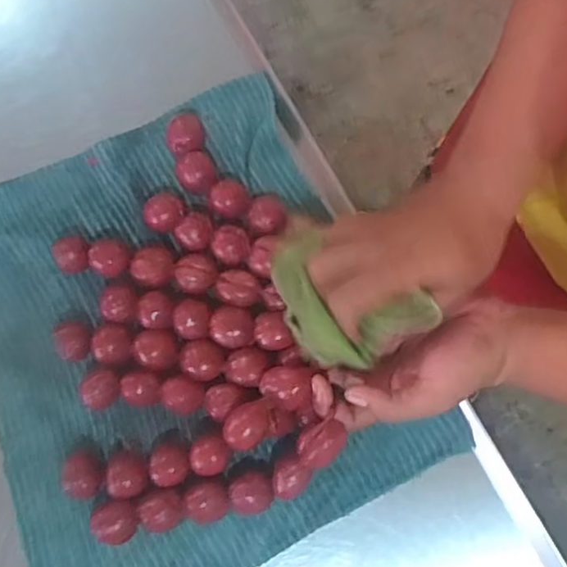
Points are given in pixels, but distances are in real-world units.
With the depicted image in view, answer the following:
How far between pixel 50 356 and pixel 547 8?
45.9 cm

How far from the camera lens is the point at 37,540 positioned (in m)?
0.498

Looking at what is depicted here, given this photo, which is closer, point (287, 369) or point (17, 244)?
point (287, 369)

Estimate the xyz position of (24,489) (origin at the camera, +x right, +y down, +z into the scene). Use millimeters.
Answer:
(-216, 172, 502)

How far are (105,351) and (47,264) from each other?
0.100 m

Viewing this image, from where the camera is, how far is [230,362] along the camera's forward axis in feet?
1.646

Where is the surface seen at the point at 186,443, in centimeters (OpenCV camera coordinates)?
(-8.0, 13.2, 49.9)

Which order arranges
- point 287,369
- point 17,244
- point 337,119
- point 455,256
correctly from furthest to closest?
point 337,119
point 17,244
point 287,369
point 455,256

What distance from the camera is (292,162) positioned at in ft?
1.834

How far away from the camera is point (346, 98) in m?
1.393

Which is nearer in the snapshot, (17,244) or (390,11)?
(17,244)

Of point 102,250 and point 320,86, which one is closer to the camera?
point 102,250

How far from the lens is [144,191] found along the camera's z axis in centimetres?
55.0

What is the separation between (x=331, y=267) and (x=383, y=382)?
0.101 m

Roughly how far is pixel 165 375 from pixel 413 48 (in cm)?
117.3

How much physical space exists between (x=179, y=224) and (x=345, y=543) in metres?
0.384

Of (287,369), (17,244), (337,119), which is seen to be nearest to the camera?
(287,369)

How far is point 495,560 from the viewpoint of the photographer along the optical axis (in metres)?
0.628

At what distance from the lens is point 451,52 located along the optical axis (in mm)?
1409

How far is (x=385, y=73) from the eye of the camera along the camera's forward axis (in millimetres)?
1402

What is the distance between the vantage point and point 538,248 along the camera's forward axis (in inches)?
23.90

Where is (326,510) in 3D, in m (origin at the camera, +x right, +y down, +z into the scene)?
(0.036, 0.188, 0.504)

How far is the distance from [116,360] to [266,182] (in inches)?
8.06
